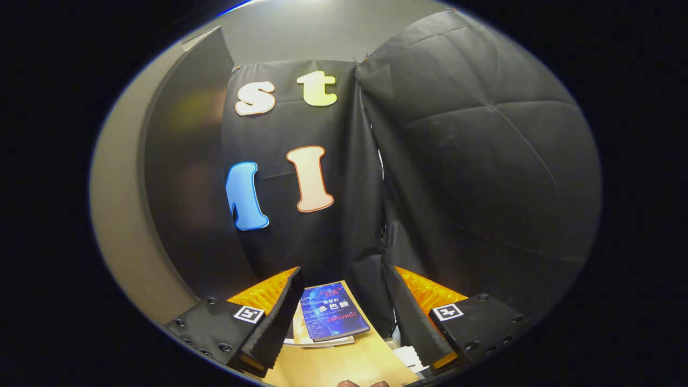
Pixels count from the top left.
Which is the more distant of the point at column 403, row 94 and the point at column 360, row 108?
the point at column 360, row 108
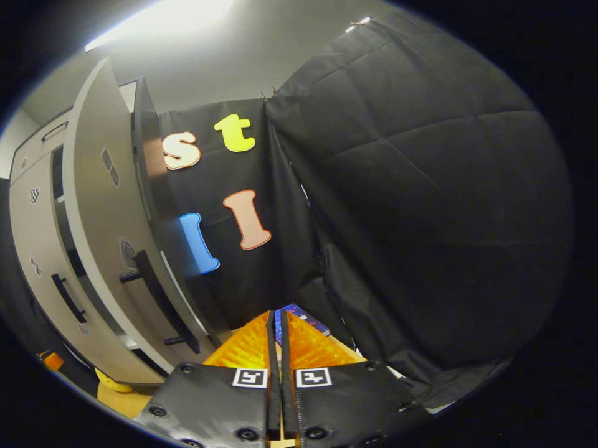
Which is the more distant of the point at column 314, row 273 and the point at column 375, row 114?
the point at column 314, row 273
